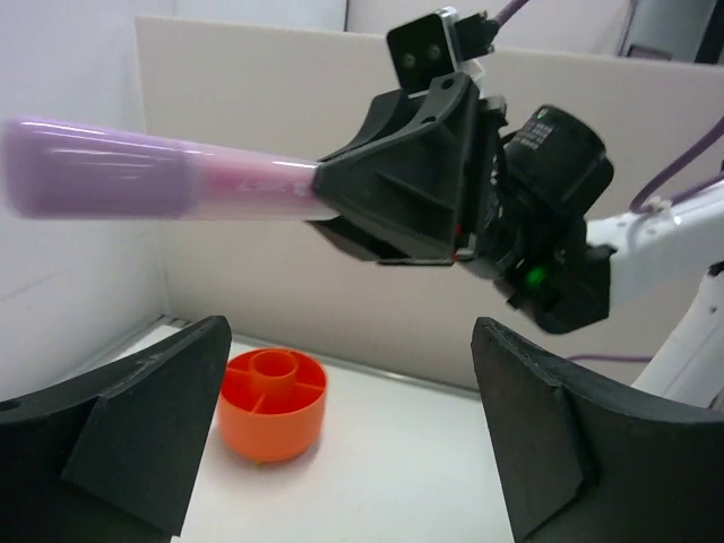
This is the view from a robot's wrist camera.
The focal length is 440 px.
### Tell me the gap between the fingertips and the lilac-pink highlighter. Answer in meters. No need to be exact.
0.09

